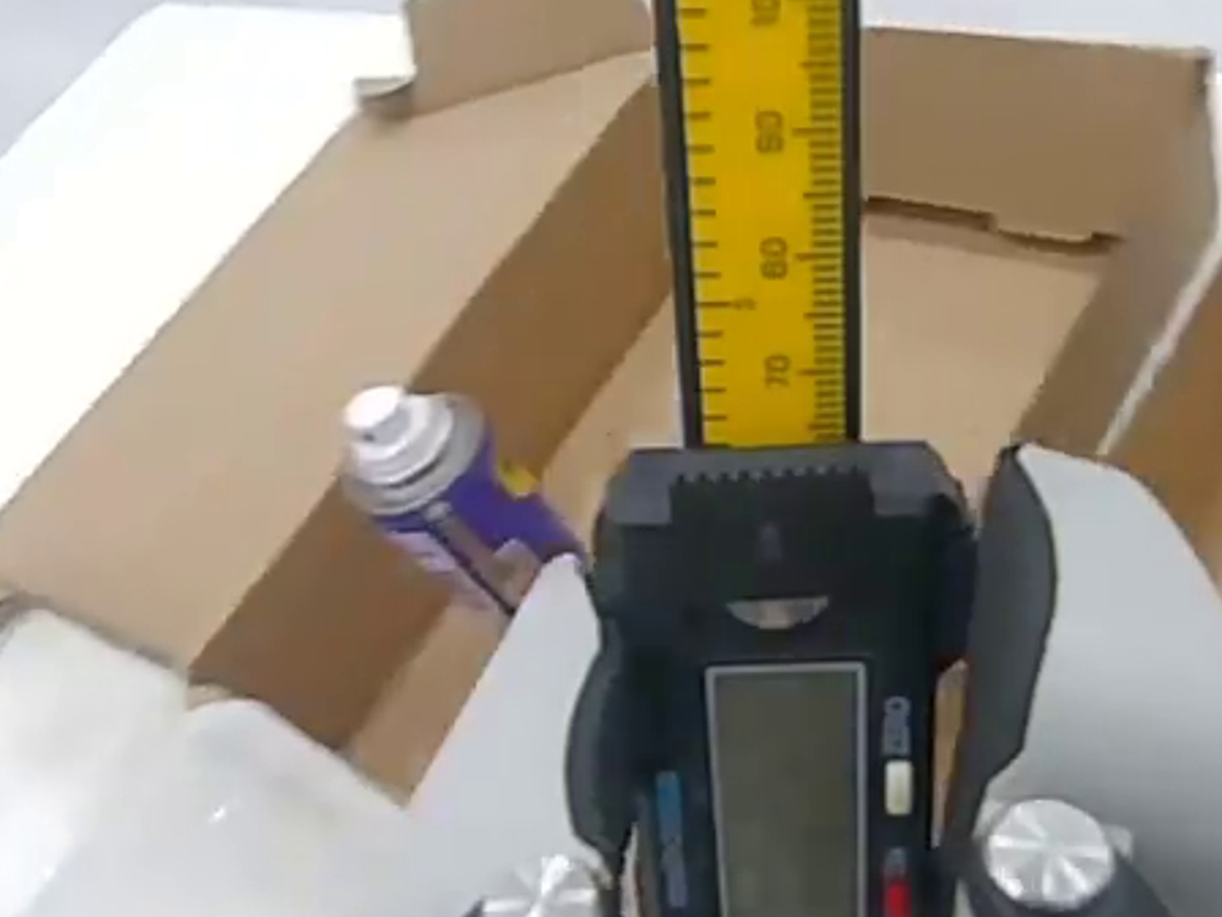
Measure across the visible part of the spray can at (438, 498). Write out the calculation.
Actual size ≈ 3.9 cm
Opposite edges: (387, 537), (493, 456)
Apparent size = √((493 - 387)² + (537 - 456)²) = 133 px
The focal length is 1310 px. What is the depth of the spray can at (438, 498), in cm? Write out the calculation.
Distance = focal length × actual size / apparent size = 1310 × 3.9 / 133 = 38.4 cm
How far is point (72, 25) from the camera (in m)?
2.995
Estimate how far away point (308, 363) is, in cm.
51.4
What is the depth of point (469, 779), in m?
0.100
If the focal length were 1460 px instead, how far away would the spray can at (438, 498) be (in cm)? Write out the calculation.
Distance = focal length × actual size / apparent size = 1460 × 3.9 / 133 = 42.8 cm
